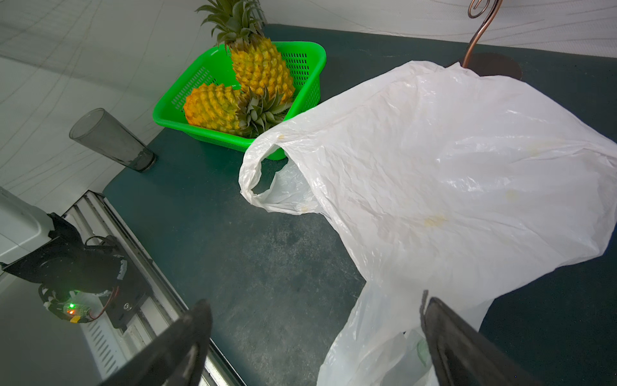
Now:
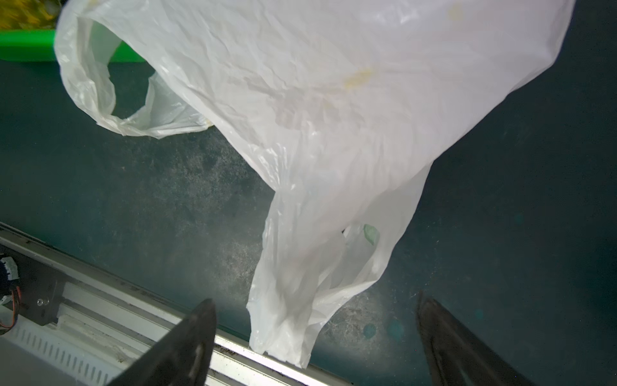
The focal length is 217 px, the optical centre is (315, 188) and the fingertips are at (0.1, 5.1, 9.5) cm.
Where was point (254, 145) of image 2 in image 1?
[360, 245]
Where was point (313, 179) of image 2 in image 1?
[398, 282]
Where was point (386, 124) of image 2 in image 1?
[455, 259]
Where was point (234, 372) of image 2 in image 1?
out of view
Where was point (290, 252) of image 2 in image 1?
[371, 333]
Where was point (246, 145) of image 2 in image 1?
[354, 243]
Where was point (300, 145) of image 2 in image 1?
[391, 254]
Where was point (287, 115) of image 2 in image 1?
[384, 232]
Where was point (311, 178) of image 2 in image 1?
[397, 280]
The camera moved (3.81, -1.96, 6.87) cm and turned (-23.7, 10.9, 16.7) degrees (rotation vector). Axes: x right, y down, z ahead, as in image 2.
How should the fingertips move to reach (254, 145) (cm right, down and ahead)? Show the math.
Same point in image 1: (360, 245)
Lens distortion: small
With the camera's turn undone = (360, 245) rotated by (23.7, -10.9, -16.7) degrees = (319, 146)
Shift in x = 319 − 254 = 65 px
Pixels from centre = 319 − 315 = 4 px
Depth = (focal length × move right − pixels from centre × move ahead) ÷ shift = (217 × 3.81 − 4 × 6.87) ÷ 65 = (826.77 − 27.48) ÷ 65 = 799.29 ÷ 65 = 12.3 cm
Right of the camera = (x − centre x) × depth ÷ focal length = (254 − 315) × 12.3 ÷ 217 = -3.5 cm
Down from the camera = (y − centre y) × depth ÷ focal length = (145 − 188) × 12.3 ÷ 217 = -2.4 cm
From the fingertips = (right, down, depth) − fingertips = (-3.5, -2.4, 12.3) − (0.1, 5.1, 9.5) = (-3.6, -7.5, 2.8) cm
Between the fingers? no
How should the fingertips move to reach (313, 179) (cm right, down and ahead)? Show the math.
Same point in image 1: (398, 282)
Lens distortion: small
With the camera's turn undone = (398, 282) rotated by (23.7, -10.9, -16.7) degrees = (358, 167)
Shift in x = 358 − 313 = 45 px
Pixels from centre = 358 − 315 = 43 px
Depth = (focal length × move right − pixels from centre × move ahead) ÷ shift = (217 × 3.81 − 43 × 6.87) ÷ 45 = (826.77 − 295.41) ÷ 45 = 531.36 ÷ 45 = 11.8 cm
Right of the camera = (x − centre x) × depth ÷ focal length = (313 − 315) × 11.8 ÷ 217 = -0.1 cm
Down from the camera = (y − centre y) × depth ÷ focal length = (179 − 188) × 11.8 ÷ 217 = -0.5 cm
From the fingertips = (right, down, depth) − fingertips = (-0.1, -0.5, 11.8) − (0.1, 5.1, 9.5) = (-0.2, -5.6, 2.3) cm
Between the fingers? no
